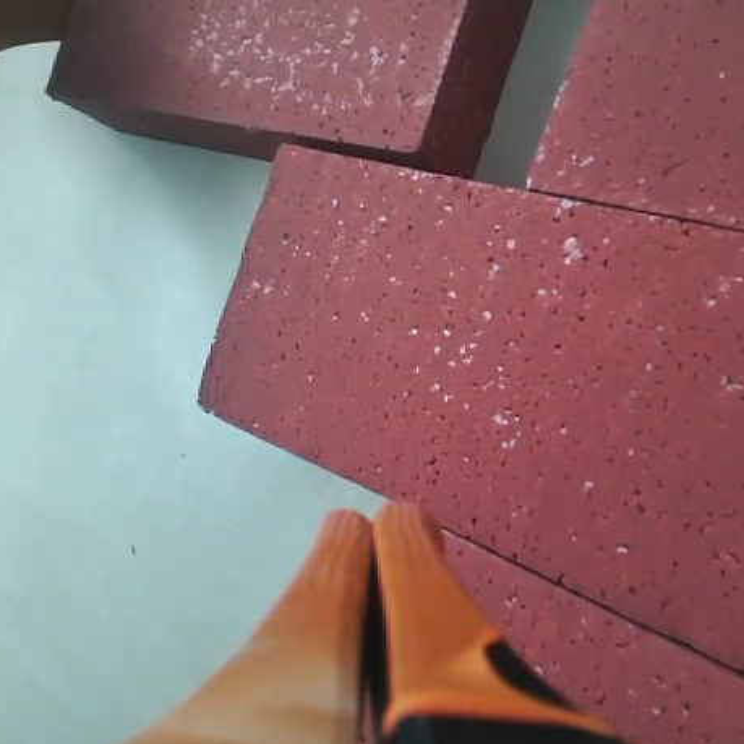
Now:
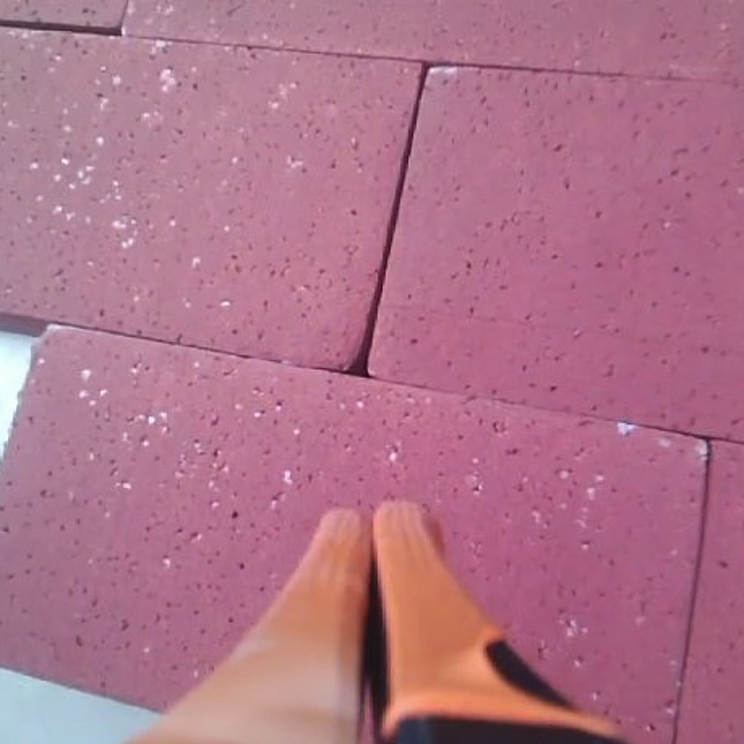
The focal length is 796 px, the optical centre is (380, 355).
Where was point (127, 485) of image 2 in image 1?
hidden
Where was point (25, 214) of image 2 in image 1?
[401, 386]
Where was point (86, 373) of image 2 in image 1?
hidden
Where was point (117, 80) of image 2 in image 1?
[514, 242]
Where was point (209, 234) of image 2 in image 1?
[610, 456]
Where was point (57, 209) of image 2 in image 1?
[435, 387]
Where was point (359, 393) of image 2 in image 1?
out of view
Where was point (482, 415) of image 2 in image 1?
out of view
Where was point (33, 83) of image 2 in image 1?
[420, 234]
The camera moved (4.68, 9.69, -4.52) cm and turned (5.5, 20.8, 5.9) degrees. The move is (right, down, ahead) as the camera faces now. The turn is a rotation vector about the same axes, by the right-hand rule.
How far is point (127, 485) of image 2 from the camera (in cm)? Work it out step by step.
Same point in image 1: hidden, so can't triangulate
Estimated depth: about 27.9 cm
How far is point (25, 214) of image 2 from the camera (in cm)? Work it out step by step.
Same point in image 1: (401, 386)
Lens distortion: small
Without the rotation = (401, 386) rotated by (-5.5, -20.8, -5.9) degrees = (108, 481)
Parallax in y = 481 - 214 = 267 px
Pixels from centre = 481 - 355 = 126 px
Depth = (focal length * move down - pixels from centre * move ahead) / parallax = (796 * 9.69 - 126 * (-4.52)) / 267 = (7713.24 - (-569.52)) / 267 = 8282.76 / 267 = 31.0 cm
